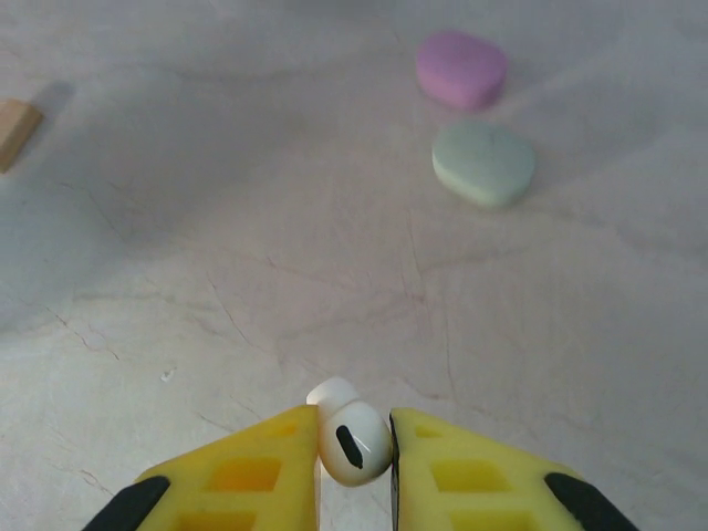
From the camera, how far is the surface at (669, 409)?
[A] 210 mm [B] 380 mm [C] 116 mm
[A] 210 mm
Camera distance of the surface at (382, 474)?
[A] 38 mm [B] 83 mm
[B] 83 mm
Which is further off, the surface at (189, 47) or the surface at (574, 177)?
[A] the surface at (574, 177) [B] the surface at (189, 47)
[B] the surface at (189, 47)
